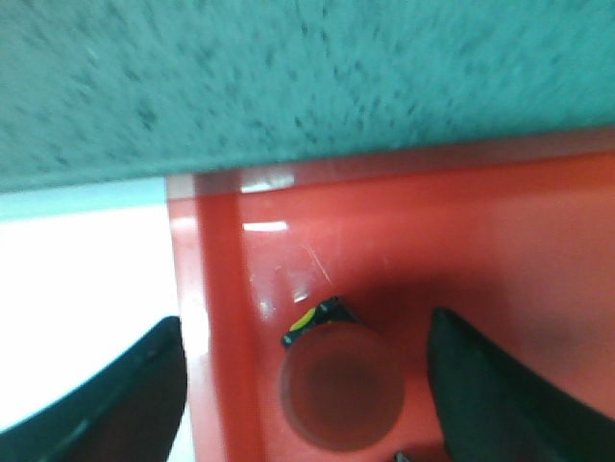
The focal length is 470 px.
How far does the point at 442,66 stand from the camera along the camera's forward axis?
126mm

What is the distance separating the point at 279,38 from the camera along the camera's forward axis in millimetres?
129

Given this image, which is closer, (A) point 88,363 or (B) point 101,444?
(B) point 101,444

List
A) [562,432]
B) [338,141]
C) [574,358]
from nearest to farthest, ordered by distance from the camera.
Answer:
[562,432]
[338,141]
[574,358]

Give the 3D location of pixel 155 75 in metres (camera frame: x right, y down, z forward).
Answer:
(-0.041, -0.039, 0.130)

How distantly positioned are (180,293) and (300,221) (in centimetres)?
6.4

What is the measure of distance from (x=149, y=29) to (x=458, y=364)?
0.115 metres

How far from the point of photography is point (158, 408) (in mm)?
94

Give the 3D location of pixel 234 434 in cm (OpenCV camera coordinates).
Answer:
(-2.8, 8.8, 19.5)

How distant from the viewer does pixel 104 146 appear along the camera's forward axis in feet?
0.427

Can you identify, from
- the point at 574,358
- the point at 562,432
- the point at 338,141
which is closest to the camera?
the point at 562,432

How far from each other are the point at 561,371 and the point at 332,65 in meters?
0.176

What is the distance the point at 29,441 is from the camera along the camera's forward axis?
0.066 metres

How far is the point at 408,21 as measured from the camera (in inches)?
4.98

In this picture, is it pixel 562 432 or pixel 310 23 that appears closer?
pixel 562 432

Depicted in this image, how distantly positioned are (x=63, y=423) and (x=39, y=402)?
0.184 metres

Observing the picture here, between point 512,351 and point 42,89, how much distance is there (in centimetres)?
20.9

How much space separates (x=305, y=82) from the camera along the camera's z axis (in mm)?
129

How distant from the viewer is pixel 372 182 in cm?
22.1

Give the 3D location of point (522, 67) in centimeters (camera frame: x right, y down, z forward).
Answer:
(5.7, -4.0, 12.6)

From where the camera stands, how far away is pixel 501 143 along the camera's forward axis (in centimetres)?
13.9

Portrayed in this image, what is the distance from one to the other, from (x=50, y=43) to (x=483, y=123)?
0.392 ft

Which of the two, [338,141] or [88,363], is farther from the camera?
[88,363]
